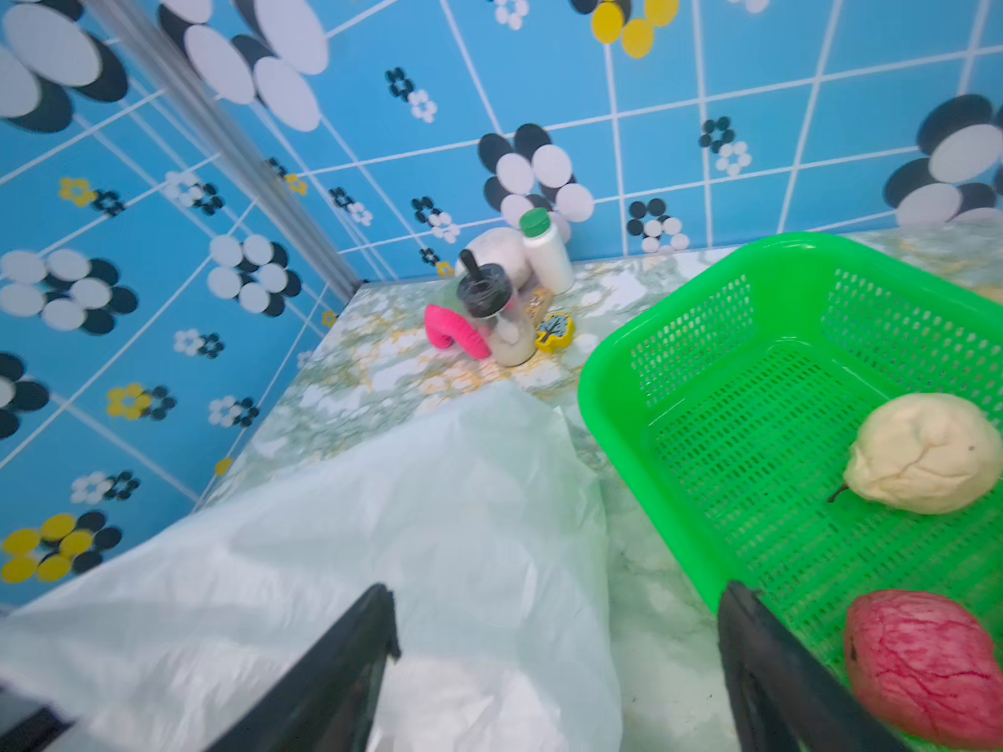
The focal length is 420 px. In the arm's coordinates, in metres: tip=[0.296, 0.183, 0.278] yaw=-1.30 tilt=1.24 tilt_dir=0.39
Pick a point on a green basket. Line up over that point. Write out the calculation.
Green basket: pixel (607, 403)
Going straight down, the gripper lands at: (670, 732)
Error right in the picture ≈ -0.007 m
Error up in the picture ≈ 0.211 m
Picture right, in the arm's axes = (cos(yaw), sin(yaw)) = (cos(-1.30), sin(-1.30)) = (0.267, -0.964)
Picture up, in the arm's axes = (-sin(yaw), cos(yaw)) = (0.964, 0.267)
Move = error right × picture right + error up × picture up = -0.007 × (0.267, -0.964) + 0.211 × (0.964, 0.267) = (0.202, 0.063) m
Goal = tip + move = (0.296, 0.183) + (0.202, 0.063) = (0.498, 0.246) m
Length of the move = √(0.202² + 0.063²) = 0.212 m
Lined up before moving (within 0.02 m)? 0.212 ≥ 0.02, so no
